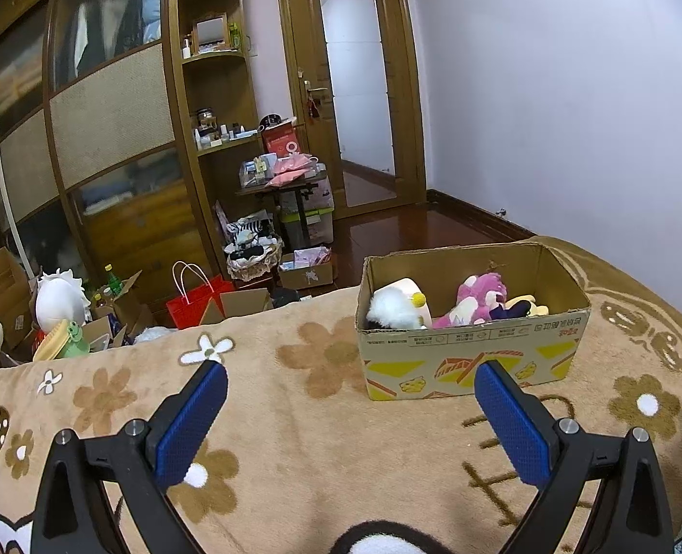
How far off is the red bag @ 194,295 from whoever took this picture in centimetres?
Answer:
88.9 cm
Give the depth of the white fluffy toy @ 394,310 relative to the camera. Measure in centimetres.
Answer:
29.8 cm
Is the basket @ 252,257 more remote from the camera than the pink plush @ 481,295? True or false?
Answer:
true
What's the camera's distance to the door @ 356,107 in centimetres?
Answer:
183.0 cm
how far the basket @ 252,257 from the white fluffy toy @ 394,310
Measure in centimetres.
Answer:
106.7 cm
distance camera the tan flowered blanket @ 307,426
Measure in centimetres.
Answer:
29.7 cm
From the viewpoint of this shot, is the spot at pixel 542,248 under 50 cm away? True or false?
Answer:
true
